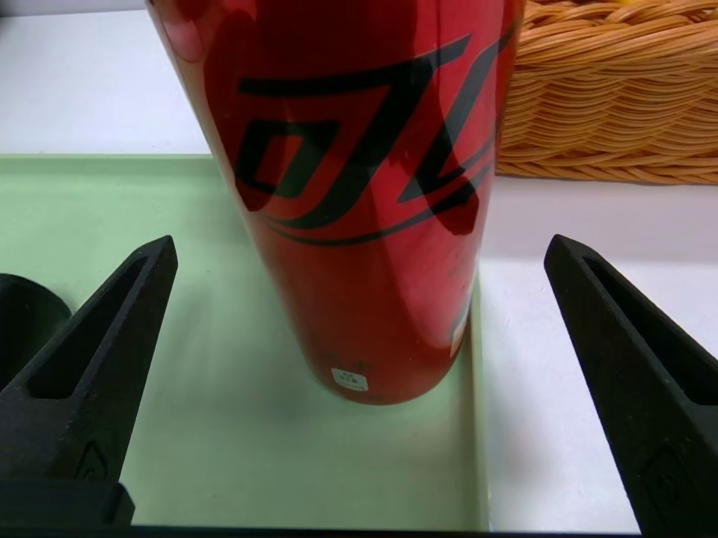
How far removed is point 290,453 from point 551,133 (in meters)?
0.146

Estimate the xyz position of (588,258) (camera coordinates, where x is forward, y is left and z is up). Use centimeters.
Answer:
(10.9, -4.9, 0.2)

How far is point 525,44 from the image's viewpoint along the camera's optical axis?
13.1cm

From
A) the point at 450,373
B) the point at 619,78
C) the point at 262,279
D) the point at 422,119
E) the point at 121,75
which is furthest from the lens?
the point at 121,75

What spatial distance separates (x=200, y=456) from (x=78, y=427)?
100 mm

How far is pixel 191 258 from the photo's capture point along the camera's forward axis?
0.665 ft

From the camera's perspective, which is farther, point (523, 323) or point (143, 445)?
point (523, 323)

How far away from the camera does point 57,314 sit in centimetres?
17.1

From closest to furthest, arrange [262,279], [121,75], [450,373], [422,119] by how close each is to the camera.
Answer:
[422,119]
[450,373]
[262,279]
[121,75]

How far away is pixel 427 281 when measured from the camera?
109 mm

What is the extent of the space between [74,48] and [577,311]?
13.90 inches

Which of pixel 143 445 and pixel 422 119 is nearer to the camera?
pixel 422 119

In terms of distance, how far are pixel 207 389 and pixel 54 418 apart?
0.108m

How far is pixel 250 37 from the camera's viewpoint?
0.193 ft

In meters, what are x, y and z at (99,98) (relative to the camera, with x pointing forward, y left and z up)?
(0.278, 0.155, 0.103)

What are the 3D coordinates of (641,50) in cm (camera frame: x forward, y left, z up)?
(13.0, -7.2, 5.6)

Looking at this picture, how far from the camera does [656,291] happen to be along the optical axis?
187 mm

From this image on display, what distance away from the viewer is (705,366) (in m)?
0.083

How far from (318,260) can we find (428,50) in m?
0.046

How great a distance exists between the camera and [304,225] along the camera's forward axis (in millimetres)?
88

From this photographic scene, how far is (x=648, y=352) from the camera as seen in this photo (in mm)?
84

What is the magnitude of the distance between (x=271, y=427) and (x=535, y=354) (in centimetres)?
9.5
